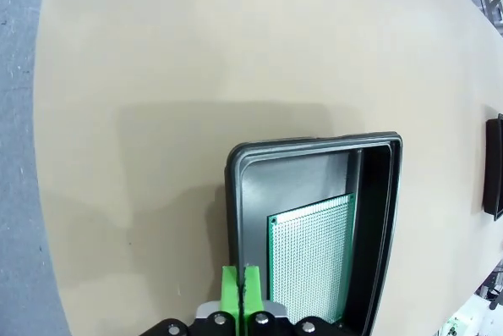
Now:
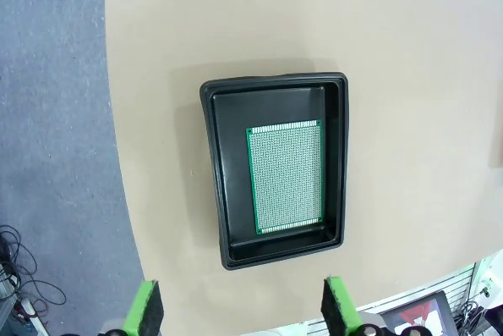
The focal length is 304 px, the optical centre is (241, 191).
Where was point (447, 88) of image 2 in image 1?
[449, 142]
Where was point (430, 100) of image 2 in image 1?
[438, 157]
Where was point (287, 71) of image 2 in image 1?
[316, 129]
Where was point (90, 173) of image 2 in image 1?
[3, 252]
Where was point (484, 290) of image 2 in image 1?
[452, 330]
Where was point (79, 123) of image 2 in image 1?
out of view
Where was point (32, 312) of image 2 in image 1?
out of view
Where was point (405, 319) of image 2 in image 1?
out of view
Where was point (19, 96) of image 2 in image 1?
out of view
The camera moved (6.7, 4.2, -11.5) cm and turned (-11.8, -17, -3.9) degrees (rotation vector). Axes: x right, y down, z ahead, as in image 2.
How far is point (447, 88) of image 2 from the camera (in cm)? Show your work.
Same point in image 1: (449, 142)
Lens distortion: too large to triangulate
Depth by eye ~ 32.1 cm
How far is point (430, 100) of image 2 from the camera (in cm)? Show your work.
Same point in image 1: (438, 157)
Lens distortion: too large to triangulate
Depth by eye ~ 32.3 cm
